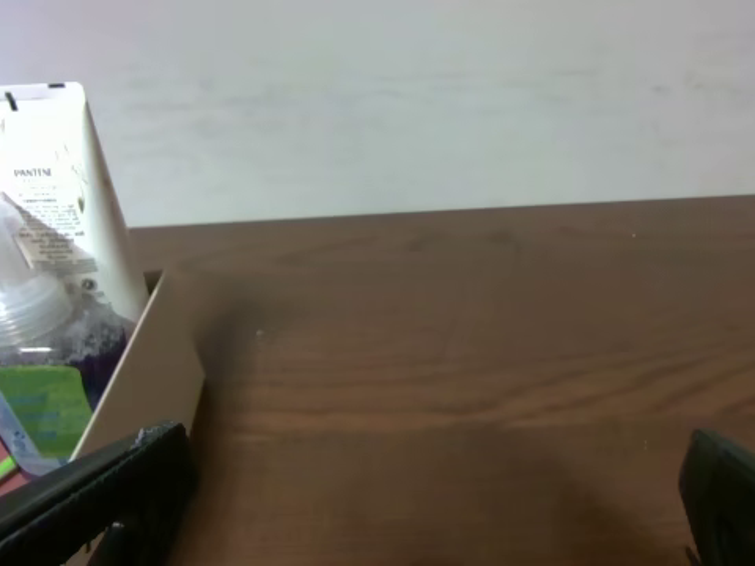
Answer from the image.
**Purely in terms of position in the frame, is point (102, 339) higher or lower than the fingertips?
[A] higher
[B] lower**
[A]

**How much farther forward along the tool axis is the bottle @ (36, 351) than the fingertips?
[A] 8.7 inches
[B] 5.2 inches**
[B]

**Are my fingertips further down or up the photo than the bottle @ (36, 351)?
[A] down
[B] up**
[A]

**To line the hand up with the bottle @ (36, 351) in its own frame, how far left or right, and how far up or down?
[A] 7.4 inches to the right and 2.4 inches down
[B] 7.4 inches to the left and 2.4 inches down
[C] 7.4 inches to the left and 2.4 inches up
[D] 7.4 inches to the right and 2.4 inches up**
[B]

